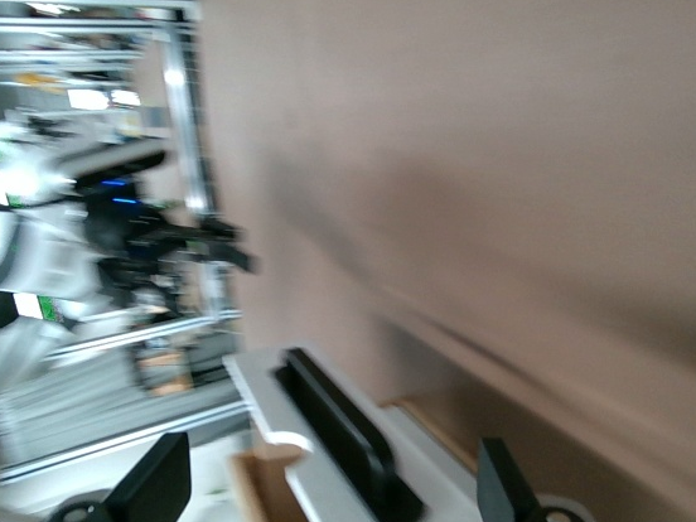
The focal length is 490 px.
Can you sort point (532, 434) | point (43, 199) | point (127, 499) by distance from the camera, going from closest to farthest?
1. point (127, 499)
2. point (532, 434)
3. point (43, 199)

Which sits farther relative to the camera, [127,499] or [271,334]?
[271,334]

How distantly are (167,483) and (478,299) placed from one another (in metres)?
0.313

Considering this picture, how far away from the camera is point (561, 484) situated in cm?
35.2

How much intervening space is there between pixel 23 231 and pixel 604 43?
1.712ft

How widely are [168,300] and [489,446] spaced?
1.522ft

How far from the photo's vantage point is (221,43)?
1028mm

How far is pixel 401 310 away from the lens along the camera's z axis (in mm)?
530

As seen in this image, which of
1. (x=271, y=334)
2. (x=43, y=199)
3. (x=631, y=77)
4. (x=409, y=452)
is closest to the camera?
(x=631, y=77)

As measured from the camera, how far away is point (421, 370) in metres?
0.513

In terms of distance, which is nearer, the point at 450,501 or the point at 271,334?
the point at 450,501

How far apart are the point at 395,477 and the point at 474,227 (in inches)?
8.12

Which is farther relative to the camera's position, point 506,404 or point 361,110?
point 361,110

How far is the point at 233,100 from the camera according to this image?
1019mm

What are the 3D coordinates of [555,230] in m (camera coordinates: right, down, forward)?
(0.136, -0.020, 0.314)

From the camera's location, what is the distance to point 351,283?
2.101 ft

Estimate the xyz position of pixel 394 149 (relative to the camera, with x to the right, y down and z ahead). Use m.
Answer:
(0.046, -0.109, 0.479)

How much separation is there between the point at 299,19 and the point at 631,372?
0.563m

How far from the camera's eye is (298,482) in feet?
0.940

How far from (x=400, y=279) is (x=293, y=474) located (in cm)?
26.6

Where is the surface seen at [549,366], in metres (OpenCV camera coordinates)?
(0.144, 0.076, 0.341)

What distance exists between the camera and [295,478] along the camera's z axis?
28.9cm

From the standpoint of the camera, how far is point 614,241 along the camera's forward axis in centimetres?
27.5
